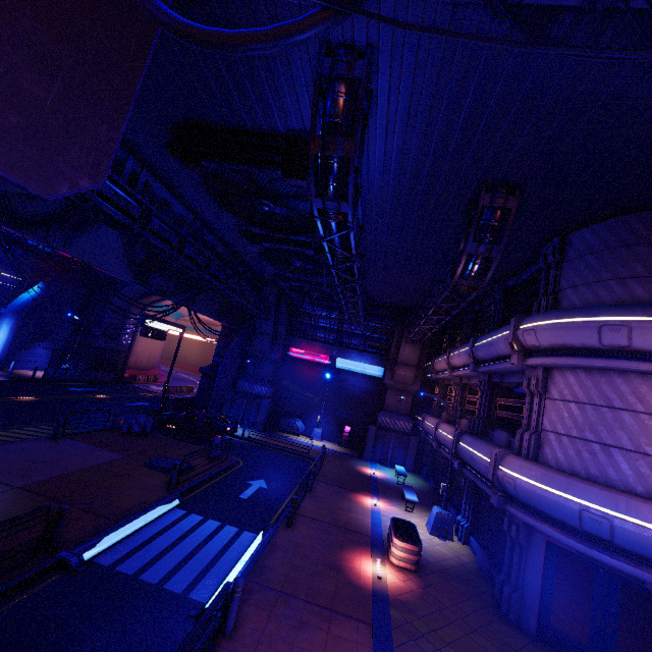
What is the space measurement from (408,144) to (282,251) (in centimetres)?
1021

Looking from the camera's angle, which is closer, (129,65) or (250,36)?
(250,36)

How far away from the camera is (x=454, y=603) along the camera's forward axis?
32.6ft

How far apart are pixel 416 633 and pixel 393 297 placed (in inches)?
762

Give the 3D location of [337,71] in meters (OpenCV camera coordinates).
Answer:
(0.25, -5.34, 6.85)

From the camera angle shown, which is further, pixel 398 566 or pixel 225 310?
pixel 225 310

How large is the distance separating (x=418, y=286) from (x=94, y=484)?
18961 millimetres

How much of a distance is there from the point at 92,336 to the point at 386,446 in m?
32.1

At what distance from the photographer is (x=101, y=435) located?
17.6 metres

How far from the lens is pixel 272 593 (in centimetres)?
853

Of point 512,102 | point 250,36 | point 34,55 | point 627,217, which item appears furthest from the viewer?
point 627,217

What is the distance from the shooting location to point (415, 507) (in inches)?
700

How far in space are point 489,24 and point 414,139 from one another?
3.13 m

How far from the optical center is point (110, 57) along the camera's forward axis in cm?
540

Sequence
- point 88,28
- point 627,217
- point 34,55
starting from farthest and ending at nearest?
1. point 627,217
2. point 88,28
3. point 34,55

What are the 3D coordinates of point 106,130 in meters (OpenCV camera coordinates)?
(-3.77, -3.35, 5.59)

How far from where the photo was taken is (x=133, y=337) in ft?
129

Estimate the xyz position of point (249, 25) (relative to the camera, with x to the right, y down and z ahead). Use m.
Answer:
(-1.66, -6.49, 7.05)

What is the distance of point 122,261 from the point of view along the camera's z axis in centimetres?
1677

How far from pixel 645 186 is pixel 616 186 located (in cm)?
62

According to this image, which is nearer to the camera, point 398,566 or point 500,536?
point 398,566

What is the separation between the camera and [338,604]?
8695mm

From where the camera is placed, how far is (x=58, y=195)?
5.04 metres
